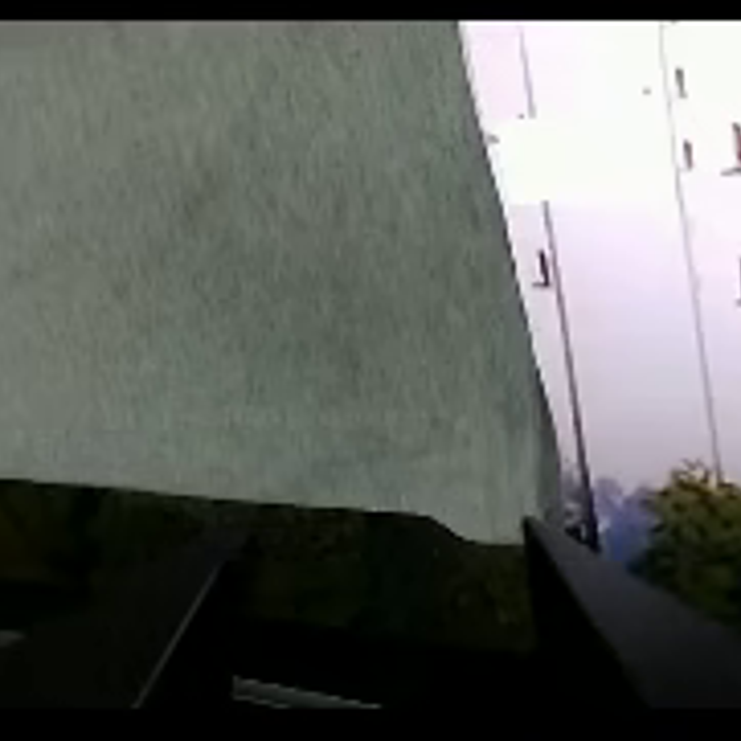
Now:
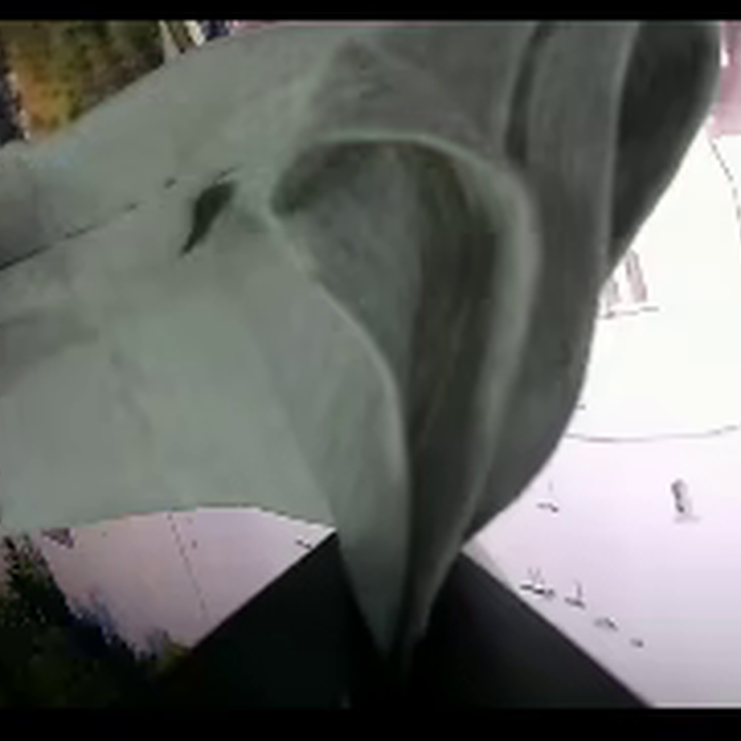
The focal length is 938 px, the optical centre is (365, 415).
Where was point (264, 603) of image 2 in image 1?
on the gripper
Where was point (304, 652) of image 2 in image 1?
on the gripper
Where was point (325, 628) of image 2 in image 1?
on the gripper
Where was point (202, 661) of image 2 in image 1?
on the gripper
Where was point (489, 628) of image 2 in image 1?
on the gripper
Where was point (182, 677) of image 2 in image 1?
on the gripper
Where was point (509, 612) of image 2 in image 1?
on the gripper
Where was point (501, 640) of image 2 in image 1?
on the gripper
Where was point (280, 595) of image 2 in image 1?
on the gripper
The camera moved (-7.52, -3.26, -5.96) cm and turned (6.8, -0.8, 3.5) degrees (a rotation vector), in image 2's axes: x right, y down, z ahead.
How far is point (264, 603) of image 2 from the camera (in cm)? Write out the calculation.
In image 1: it moves with the camera, so can't triangulate
Estimated depth ≈ 14.8 cm
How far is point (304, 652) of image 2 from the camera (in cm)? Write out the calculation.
In image 1: it moves with the camera, so can't triangulate
Estimated depth ≈ 13.0 cm
